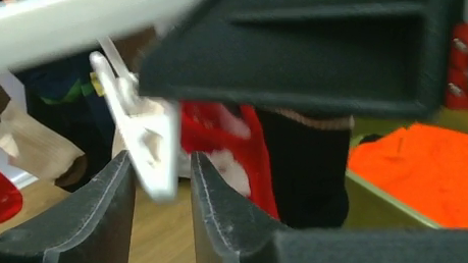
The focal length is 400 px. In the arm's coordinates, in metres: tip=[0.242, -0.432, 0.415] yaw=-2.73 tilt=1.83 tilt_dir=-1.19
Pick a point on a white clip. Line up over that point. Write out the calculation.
White clip: pixel (147, 122)
Going straight down, the gripper lands at: (163, 160)
Offset right in the picture: about -0.003 m
Offset up in the picture: about -0.003 m
Picture right, in the arm's axes = (cos(yaw), sin(yaw)) = (cos(-2.73), sin(-2.73)) = (-0.916, -0.400)
Picture up, in the arm's axes = (-sin(yaw), cos(yaw)) = (0.400, -0.916)
Move = offset right * picture right + offset up * picture up = -0.003 * (-0.916, -0.400) + (-0.003) * (0.400, -0.916) = (0.002, 0.004) m
Target = tip + move = (0.242, -0.432) + (0.002, 0.004) = (0.244, -0.428) m
Length of the move = sqrt(0.002^2 + 0.004^2) = 0.004 m
Already lined up (within 0.02 m)? 0.004 < 0.02, so yes
